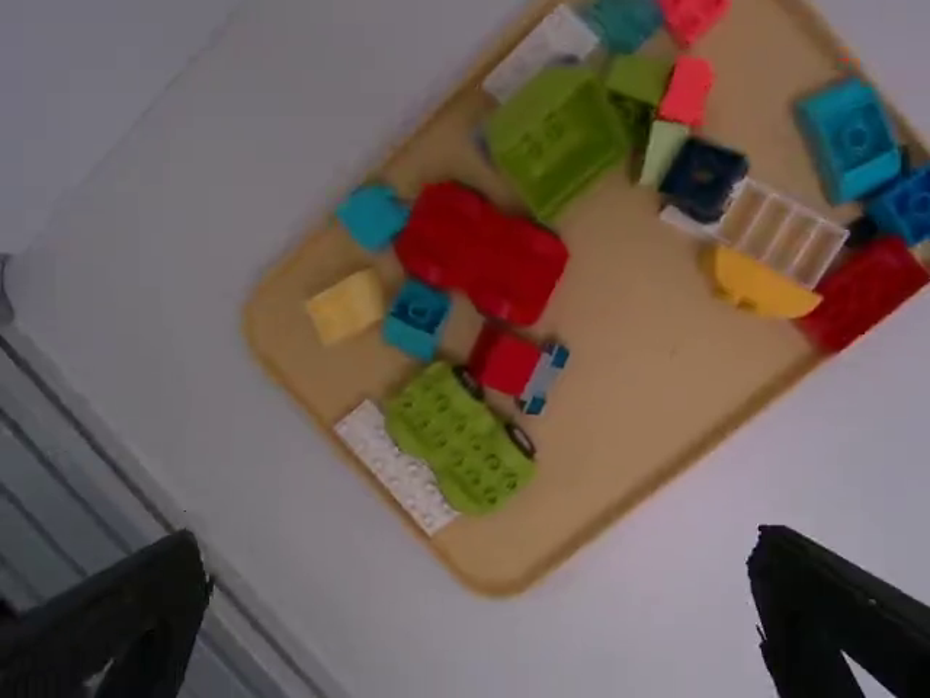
What gripper opening do I need for the yellow block at <345, 307>, in mm?
About 49 mm
Say the depth of the yellow block at <345, 307>. [mm]
About 352 mm
What's the depth to the green hollow block at <555, 138>, in mm?
About 320 mm
